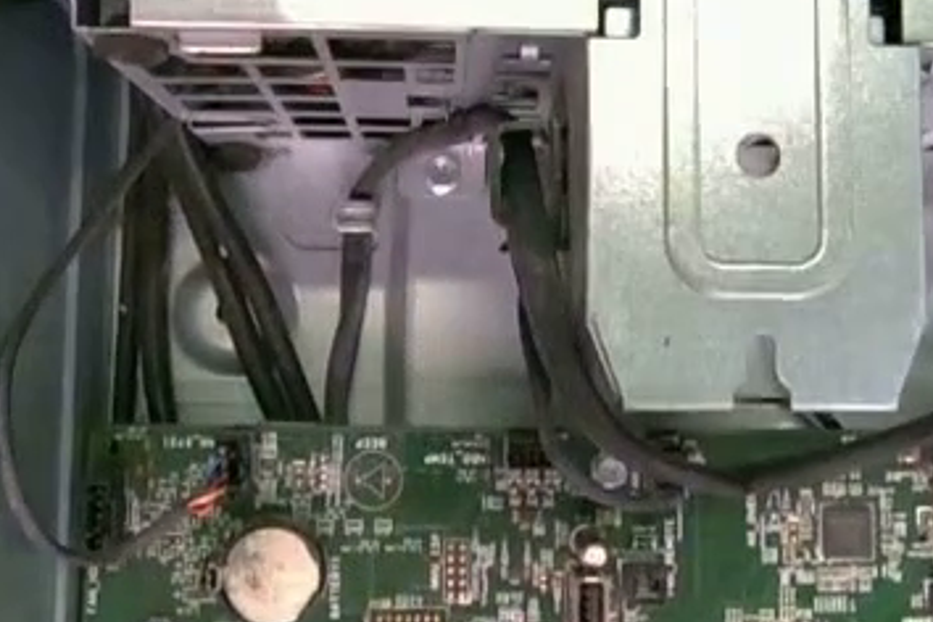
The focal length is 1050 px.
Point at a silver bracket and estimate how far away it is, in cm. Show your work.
Location: (755, 270)
Opposite edges: (586, 105), (918, 105)
Apparent size = 918 − 586 = 332 px
Actual size ≈ 4.8 cm
Distance = focal length × actual size / apparent size = 1050 × 4.8 / 332 = 15.2 cm
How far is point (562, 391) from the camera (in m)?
0.160
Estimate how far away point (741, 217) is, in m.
0.146
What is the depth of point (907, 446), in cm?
21.9
